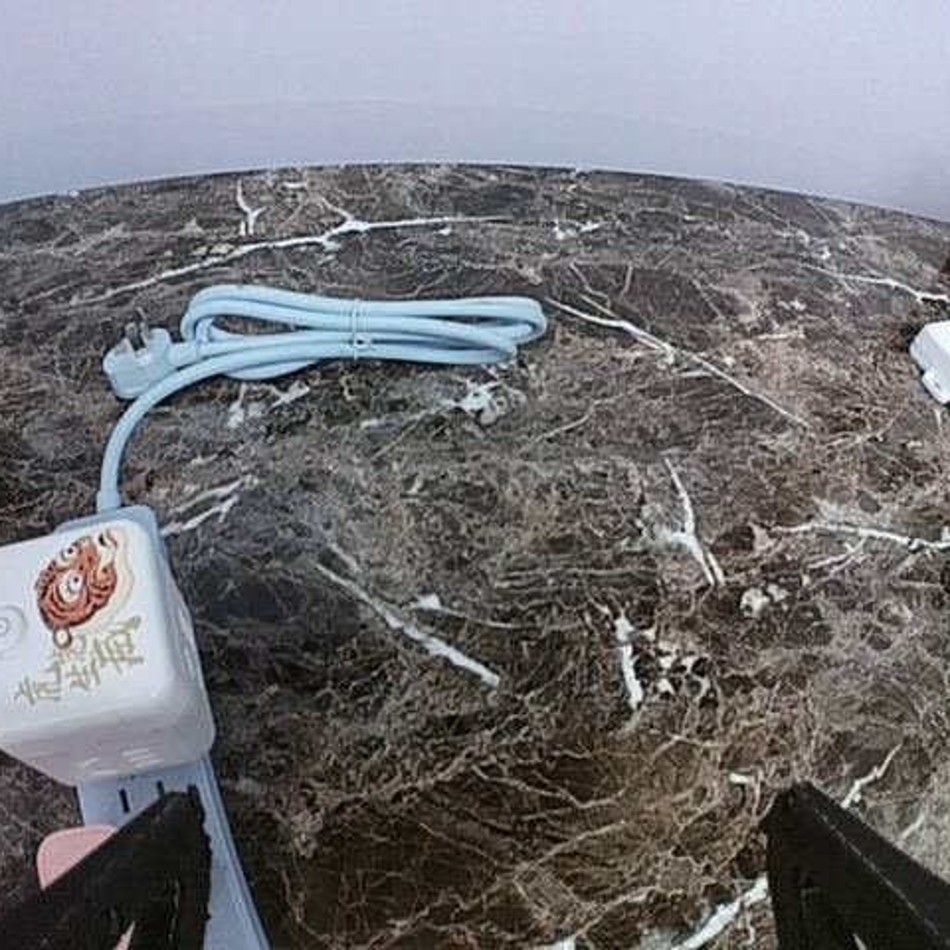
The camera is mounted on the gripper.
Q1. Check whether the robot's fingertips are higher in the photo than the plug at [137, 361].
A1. No.

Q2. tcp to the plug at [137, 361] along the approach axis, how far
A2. Approx. 21.9 cm.

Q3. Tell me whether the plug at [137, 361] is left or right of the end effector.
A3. Left, judging by the image.

